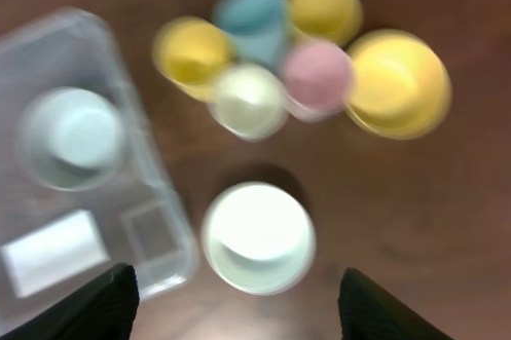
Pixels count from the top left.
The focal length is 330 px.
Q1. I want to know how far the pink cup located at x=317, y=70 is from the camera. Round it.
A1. Around 0.36 m.

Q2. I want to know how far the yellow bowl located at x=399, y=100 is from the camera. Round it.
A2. Around 0.42 m.

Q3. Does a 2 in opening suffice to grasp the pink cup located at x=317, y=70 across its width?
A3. no

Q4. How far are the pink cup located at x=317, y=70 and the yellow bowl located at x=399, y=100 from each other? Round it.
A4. Approximately 0.14 m.

